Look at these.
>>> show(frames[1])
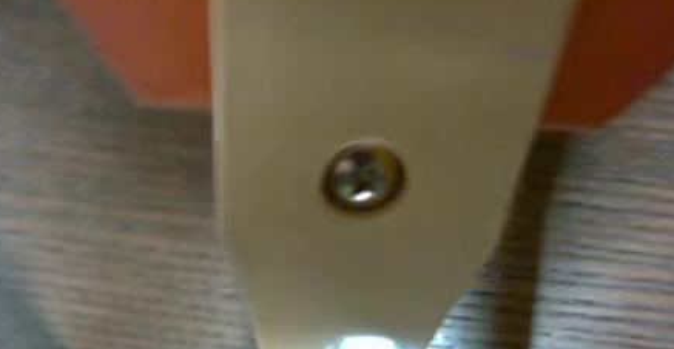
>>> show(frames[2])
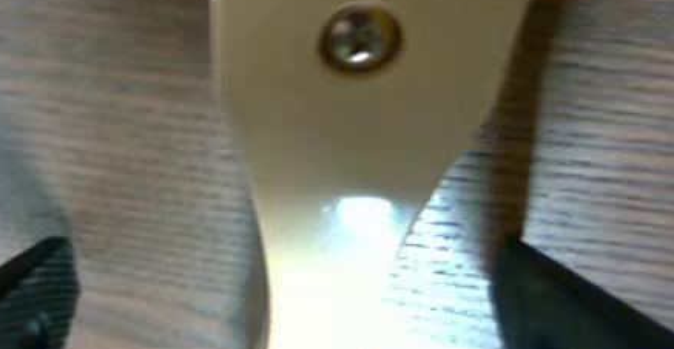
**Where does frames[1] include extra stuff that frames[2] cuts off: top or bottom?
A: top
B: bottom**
A

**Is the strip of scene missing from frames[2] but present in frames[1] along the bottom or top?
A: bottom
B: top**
B

